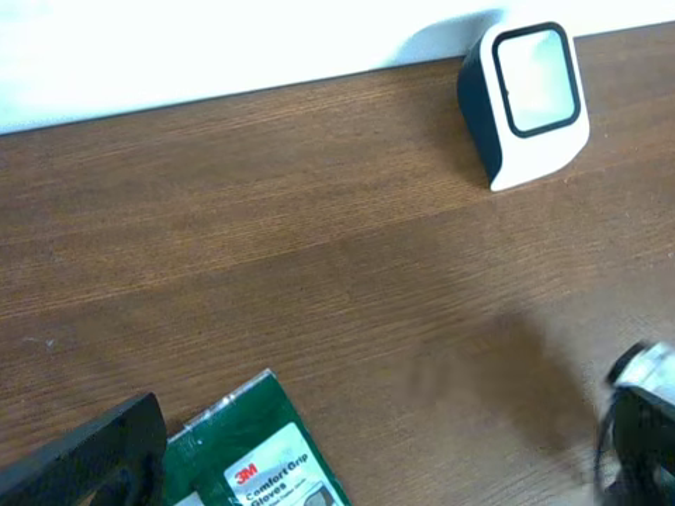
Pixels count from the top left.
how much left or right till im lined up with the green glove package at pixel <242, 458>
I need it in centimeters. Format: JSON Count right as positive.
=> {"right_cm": -11.0}
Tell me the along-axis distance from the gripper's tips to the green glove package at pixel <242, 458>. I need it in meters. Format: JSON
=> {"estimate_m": 0.163}
